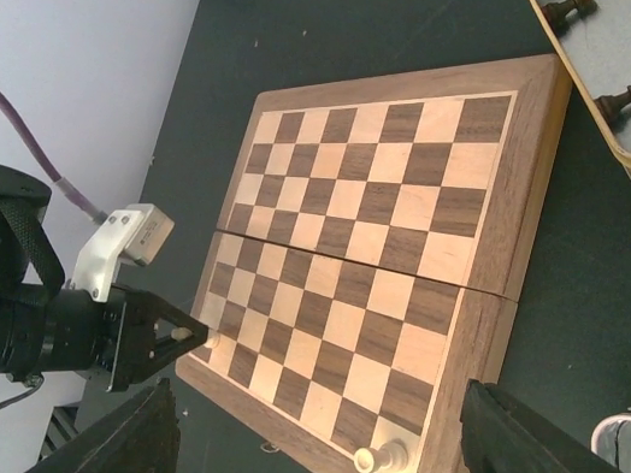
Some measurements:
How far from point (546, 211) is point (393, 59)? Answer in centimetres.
approx. 18.9 cm

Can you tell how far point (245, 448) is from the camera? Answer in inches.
approx. 15.4 in

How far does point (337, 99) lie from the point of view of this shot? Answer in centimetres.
approx. 38.9 cm

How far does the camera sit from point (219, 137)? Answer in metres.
approx. 0.553 m

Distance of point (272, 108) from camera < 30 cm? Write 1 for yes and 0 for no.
0

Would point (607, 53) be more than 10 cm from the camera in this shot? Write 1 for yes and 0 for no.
1

